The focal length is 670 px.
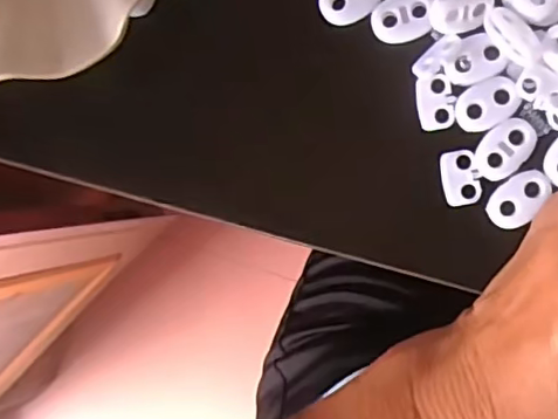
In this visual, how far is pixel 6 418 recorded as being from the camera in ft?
3.763

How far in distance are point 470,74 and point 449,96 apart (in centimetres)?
1.0

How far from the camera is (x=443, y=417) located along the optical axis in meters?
0.186

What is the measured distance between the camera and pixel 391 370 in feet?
0.699

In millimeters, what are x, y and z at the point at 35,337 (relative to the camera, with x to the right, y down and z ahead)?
(-307, 167, 926)

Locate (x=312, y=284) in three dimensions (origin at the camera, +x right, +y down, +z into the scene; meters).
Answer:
(0.026, 0.053, 0.469)

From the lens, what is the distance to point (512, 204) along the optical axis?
0.708 ft

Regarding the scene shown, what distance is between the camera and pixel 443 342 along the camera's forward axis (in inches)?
8.15

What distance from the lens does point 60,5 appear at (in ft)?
0.804

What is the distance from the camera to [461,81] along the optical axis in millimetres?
219

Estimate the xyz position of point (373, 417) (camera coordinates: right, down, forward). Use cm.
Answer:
(3.0, 6.4, 20.3)

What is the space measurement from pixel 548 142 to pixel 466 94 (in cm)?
3.2

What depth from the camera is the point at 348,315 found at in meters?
0.426

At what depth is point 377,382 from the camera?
213 mm
